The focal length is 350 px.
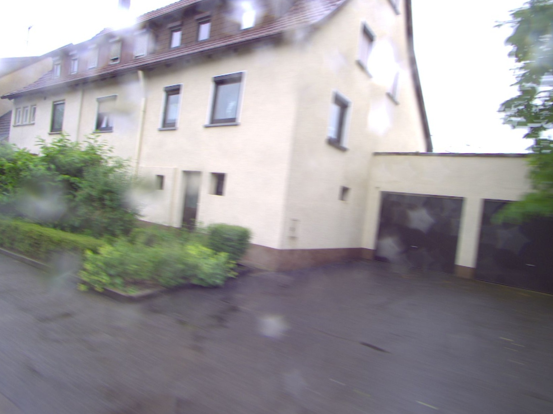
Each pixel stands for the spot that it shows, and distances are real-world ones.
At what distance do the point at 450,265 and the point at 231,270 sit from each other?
6793mm

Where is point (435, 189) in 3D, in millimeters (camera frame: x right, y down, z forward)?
(4641, -485, 10388)

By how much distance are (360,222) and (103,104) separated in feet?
33.3

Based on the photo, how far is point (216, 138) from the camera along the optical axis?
9255 millimetres

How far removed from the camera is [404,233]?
36.1 feet

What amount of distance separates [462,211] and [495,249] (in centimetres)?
128

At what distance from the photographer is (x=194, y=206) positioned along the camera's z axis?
1001 centimetres

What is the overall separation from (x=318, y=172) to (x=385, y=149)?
15.3 feet

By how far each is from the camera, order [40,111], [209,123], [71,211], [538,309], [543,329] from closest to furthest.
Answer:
[543,329] → [538,309] → [71,211] → [209,123] → [40,111]

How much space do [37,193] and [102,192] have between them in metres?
1.50

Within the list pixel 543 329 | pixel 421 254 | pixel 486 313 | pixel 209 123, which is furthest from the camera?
pixel 421 254

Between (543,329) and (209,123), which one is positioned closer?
(543,329)

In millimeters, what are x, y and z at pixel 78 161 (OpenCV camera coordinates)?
(-4231, -942, 7584)

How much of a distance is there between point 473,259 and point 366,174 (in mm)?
3806

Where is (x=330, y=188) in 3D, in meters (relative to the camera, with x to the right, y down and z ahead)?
(1.41, -0.46, 9.32)

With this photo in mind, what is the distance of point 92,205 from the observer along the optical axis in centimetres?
718

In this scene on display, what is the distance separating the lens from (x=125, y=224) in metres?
7.24

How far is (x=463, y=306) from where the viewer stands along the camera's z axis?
260 inches

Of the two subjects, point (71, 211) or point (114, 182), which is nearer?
point (114, 182)

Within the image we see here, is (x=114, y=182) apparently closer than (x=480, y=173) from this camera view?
Yes

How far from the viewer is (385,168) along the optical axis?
1129 cm

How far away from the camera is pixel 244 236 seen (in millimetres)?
6750

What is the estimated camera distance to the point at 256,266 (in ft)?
26.5
